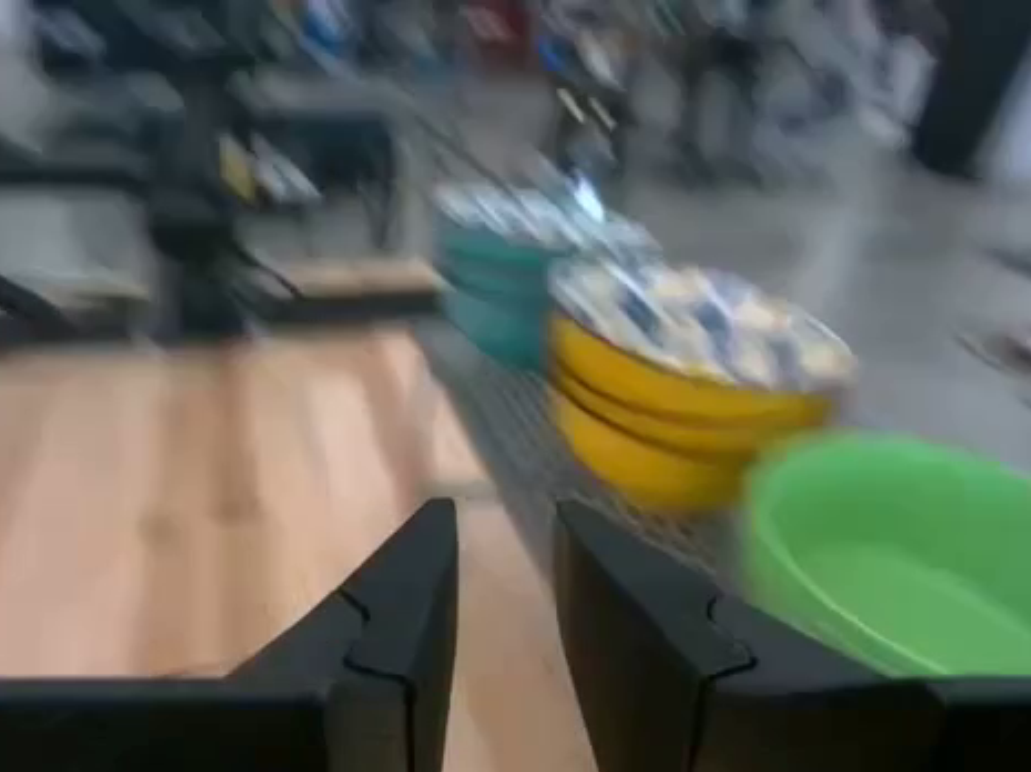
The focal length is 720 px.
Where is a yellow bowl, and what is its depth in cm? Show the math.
Location: (657, 389)
Edges: (553, 345), (814, 425)
Span in the image = √((814 − 553)² + (425 − 345)²) = 273 px
Physical span ≈ 9.8 cm
Distance from the camera = focal length × physical span ÷ span in the image = 720 × 9.8 ÷ 273 = 25.8 cm
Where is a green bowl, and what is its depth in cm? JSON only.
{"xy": [927, 557], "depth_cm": 25.2}
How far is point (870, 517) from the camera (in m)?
0.258
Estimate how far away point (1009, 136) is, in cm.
382.0
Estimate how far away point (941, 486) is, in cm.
25.3
